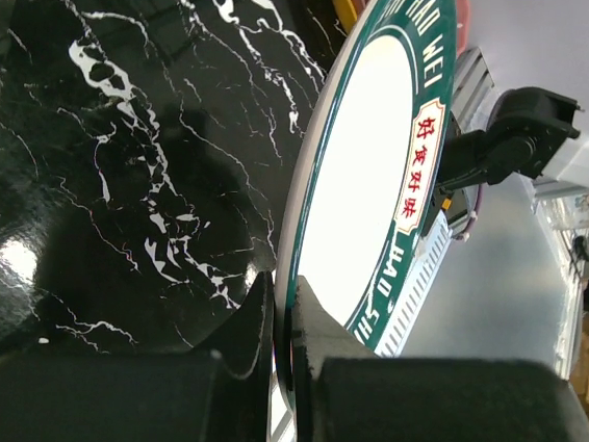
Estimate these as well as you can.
**Distance from the spot at pixel (71, 176) to the spot at pixel (364, 135) in mm? Leave out the unit.**
167

**Distance from the spot at pixel (186, 275) to the spot at pixel (417, 231) in mm? Leave out the unit.**
159

**Distance from the spot at pixel (412, 51) to the spot at pixel (571, 70) in mm? Leave out the unit.**
612

